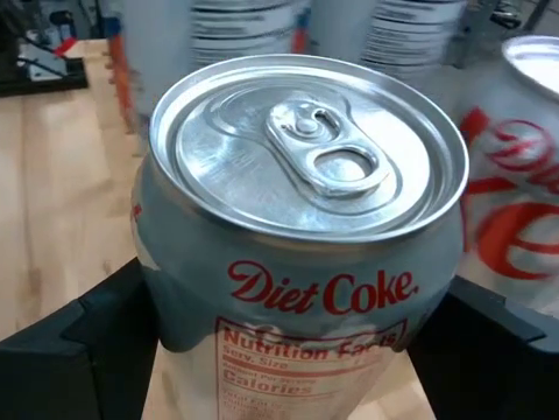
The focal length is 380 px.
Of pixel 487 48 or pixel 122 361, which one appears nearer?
pixel 122 361

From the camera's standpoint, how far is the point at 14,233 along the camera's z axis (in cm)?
38.1

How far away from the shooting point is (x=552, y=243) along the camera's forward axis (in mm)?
112

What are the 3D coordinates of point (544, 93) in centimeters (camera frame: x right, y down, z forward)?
(6.8, -3.0, 10.2)

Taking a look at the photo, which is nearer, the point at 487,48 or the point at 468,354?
the point at 468,354

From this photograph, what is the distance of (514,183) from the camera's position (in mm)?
108

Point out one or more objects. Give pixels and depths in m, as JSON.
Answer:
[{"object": "Diet Coke can", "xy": [303, 222], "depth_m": 0.061}]

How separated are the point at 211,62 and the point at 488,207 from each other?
9.1 centimetres

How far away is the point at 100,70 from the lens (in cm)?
31.6

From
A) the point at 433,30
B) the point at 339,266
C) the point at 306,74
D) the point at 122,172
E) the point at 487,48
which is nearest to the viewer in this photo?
the point at 339,266

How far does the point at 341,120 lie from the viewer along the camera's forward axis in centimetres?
7.4

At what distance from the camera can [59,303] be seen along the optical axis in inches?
13.28

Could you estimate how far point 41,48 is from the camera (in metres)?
0.568

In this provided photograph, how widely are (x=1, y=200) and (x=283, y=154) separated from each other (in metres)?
0.467

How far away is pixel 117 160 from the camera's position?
240 millimetres

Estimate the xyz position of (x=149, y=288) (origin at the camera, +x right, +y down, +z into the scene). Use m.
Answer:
(-0.028, 0.017, 0.080)

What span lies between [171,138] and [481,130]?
90mm

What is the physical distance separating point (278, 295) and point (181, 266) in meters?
0.017
